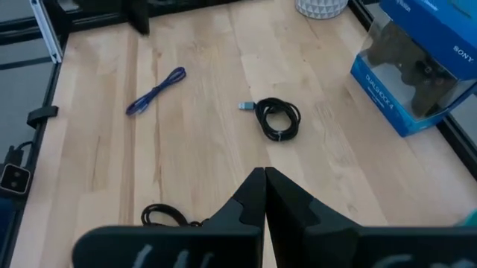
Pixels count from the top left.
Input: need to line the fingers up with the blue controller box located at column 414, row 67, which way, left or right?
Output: right
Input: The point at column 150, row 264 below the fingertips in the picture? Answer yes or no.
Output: Yes
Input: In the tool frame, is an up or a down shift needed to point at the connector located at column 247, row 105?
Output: down
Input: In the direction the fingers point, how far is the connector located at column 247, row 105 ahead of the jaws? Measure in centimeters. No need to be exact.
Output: 36
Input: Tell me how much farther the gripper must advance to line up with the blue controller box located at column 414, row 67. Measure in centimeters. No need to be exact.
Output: 27
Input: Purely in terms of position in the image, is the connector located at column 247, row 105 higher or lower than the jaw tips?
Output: Higher
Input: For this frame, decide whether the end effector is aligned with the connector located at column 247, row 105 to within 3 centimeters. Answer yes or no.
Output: No
